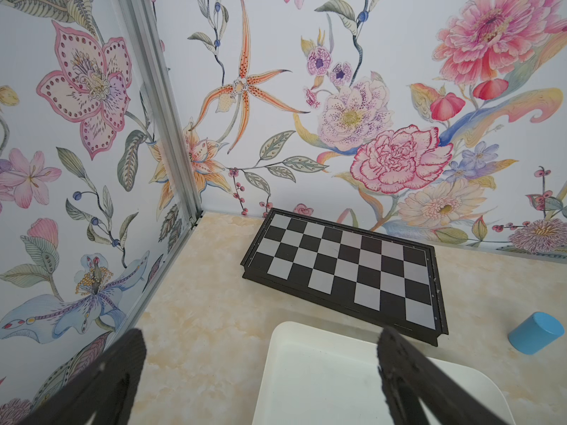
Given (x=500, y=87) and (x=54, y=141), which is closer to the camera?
(x=54, y=141)

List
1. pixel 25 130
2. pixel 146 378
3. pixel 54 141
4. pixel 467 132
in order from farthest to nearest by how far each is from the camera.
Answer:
1. pixel 467 132
2. pixel 146 378
3. pixel 54 141
4. pixel 25 130

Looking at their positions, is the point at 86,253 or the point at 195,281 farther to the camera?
the point at 195,281

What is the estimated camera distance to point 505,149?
0.41 m

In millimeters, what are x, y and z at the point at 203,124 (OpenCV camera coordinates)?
(-164, -168, 468)

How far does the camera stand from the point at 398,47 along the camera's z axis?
35.2 centimetres

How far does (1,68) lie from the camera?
21.1 cm

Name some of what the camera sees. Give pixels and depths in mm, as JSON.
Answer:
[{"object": "white rectangular tray", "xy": [322, 370], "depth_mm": 335}]

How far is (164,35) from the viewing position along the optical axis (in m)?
0.38

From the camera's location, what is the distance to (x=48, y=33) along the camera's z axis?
247mm

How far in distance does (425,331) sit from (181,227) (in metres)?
0.52

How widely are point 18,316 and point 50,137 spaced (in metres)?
0.20

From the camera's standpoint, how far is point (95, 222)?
0.34 metres

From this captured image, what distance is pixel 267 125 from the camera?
45.0 centimetres

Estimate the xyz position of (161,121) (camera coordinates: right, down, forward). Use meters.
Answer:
(-0.238, -0.166, 0.441)

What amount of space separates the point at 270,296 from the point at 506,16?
484 millimetres

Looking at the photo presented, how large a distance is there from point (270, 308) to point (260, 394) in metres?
0.12

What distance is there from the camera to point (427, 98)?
0.39 metres
